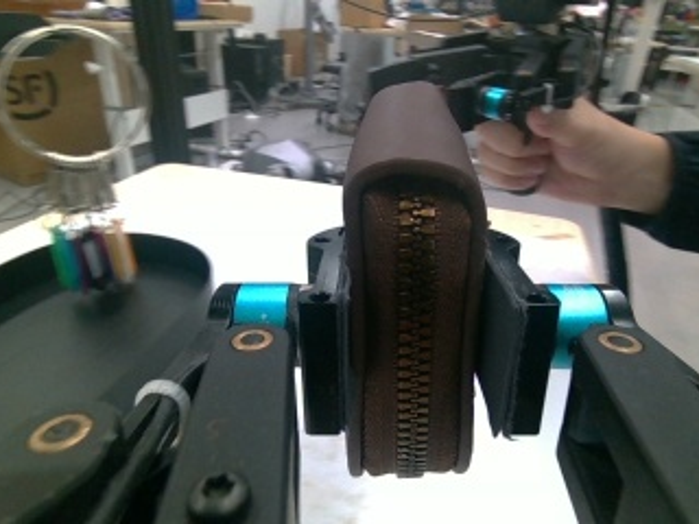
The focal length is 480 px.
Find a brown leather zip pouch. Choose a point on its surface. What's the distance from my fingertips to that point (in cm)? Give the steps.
Where the fingertips would meet: at (407, 293), depth ~ 11.4 cm
Brown leather zip pouch: at (413, 195), depth ~ 8.0 cm
Forward = object depth - fingertip depth = 8.0 - 11.4 = -3.4 cm
Right of the fingertips ~ -0.2 cm
Down from the fingertips ~ -1.9 cm
Distance = sqrt(forward**2 + right**2 + down**2) = sqrt((-3.4)**2 + (-0.2)**2 + (-1.9)**2) = 3.9 cm
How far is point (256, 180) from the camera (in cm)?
61.0
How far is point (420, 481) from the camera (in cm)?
23.7
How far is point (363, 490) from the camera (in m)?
0.231
